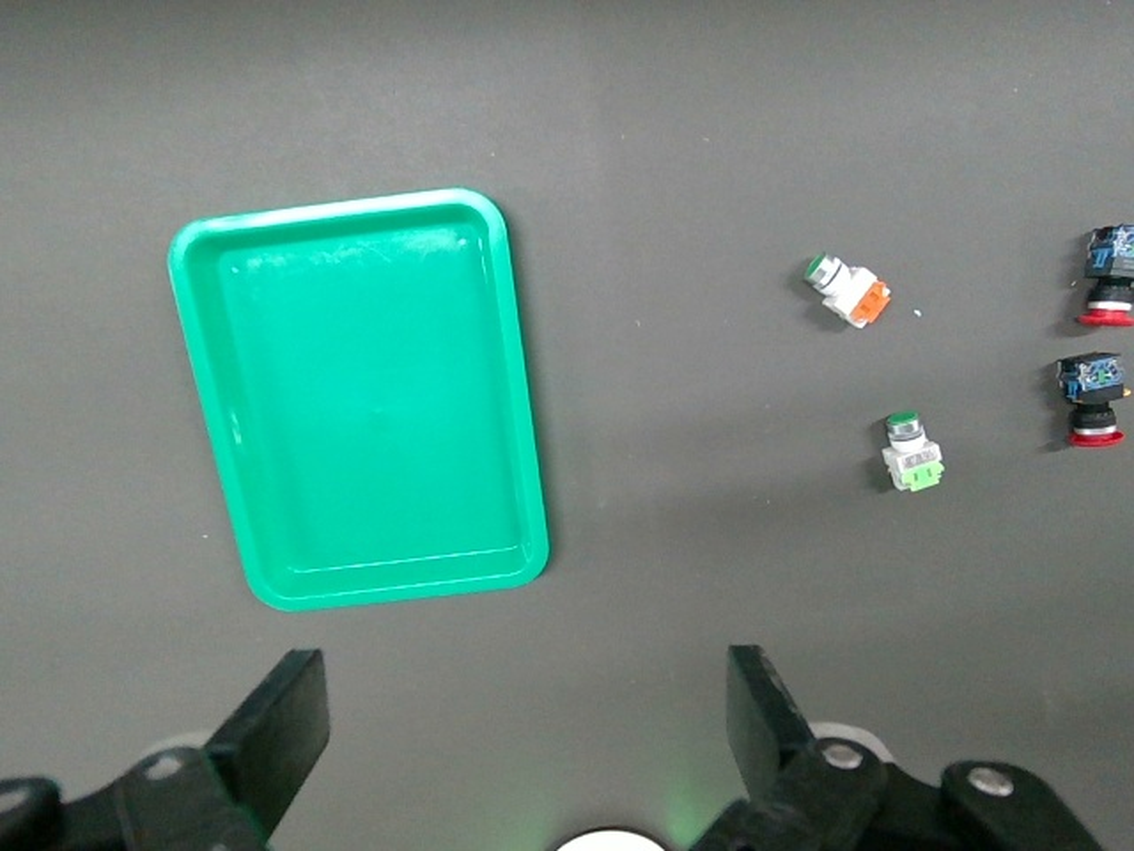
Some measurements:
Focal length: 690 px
Width-wise, the green tray comes in at 264 mm.
In camera coordinates, the green tray has a depth of 547 mm.
